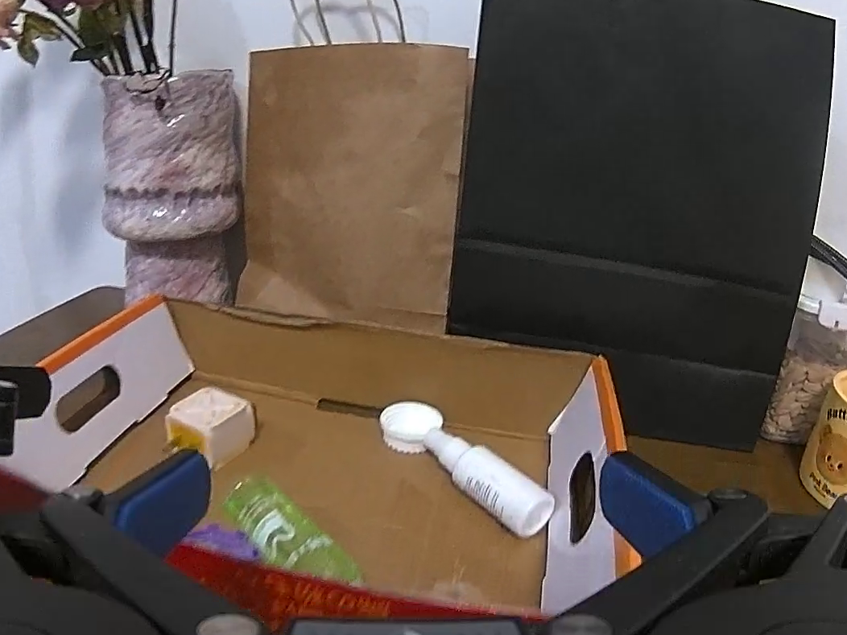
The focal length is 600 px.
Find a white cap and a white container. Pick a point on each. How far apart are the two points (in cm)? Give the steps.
White cap: at (407, 421), depth ~ 40.7 cm
White container: at (837, 334), depth ~ 37.4 cm
Difference across the image ~ 33.6 cm
Depth difference = 40.7 - 37.4 = 3.3 cm
Distance = sqrt(difference across the image**2 + depth difference**2) = sqrt(33.6**2 + 3.3**2) = 33.8 cm
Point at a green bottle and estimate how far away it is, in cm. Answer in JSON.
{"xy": [287, 537], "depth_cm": 26.9}
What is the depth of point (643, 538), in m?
0.107
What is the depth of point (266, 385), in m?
0.460
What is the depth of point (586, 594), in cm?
23.1
